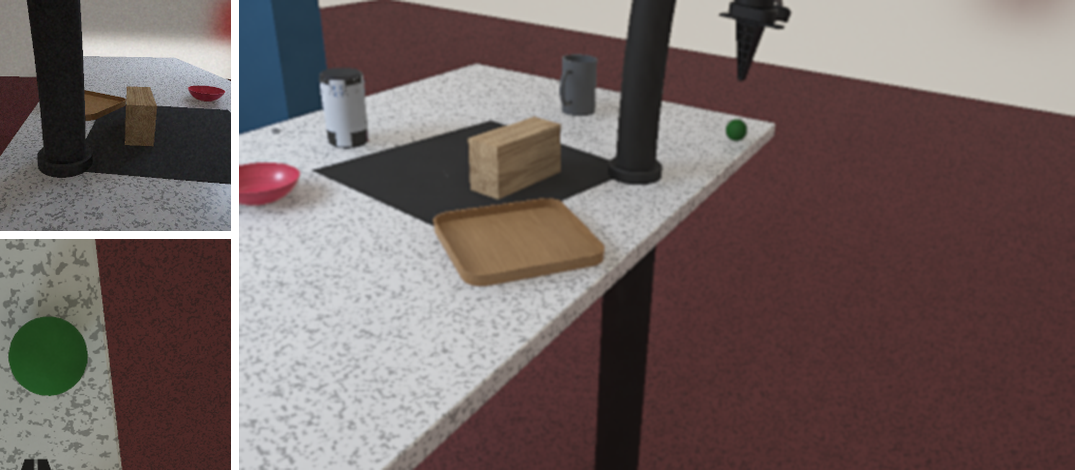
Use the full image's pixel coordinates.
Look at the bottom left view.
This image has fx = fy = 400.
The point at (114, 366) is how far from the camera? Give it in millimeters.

1156 mm

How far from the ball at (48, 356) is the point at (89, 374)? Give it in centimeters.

5.8 cm

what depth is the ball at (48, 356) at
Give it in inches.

7.7 in

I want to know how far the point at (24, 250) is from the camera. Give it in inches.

8.2 in

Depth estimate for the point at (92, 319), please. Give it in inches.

9.2 in

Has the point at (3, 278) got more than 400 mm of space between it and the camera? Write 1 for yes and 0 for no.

0

